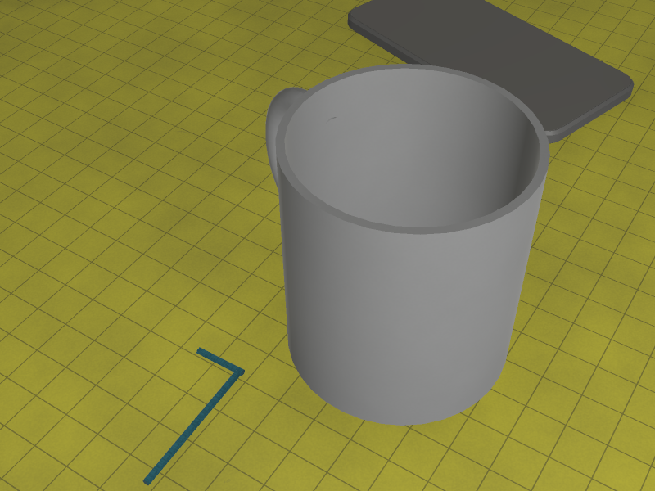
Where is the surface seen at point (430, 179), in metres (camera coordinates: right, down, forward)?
(0.041, -0.026, 0.350)

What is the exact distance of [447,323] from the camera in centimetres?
28.5

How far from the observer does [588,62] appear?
47.9 cm

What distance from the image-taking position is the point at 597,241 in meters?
0.39

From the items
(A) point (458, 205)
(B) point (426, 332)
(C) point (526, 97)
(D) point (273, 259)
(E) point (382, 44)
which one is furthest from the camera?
(E) point (382, 44)

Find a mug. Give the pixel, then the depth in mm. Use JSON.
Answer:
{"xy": [397, 286], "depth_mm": 271}

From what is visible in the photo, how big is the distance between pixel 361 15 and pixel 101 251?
0.22 metres

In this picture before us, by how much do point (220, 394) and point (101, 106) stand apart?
205mm

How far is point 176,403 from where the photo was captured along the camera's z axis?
33.2cm

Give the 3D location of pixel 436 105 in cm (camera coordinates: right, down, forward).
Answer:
(4.1, -5.2, 32.4)

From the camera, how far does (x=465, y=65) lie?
478 millimetres

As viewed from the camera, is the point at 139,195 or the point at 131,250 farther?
the point at 139,195

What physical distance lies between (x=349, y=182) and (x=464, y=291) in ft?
0.29

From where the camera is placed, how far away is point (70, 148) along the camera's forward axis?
1.451 ft

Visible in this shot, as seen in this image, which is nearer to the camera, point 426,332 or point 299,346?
point 426,332

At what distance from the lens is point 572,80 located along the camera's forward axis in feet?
1.53

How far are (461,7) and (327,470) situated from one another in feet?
1.04

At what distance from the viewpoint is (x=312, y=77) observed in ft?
1.59
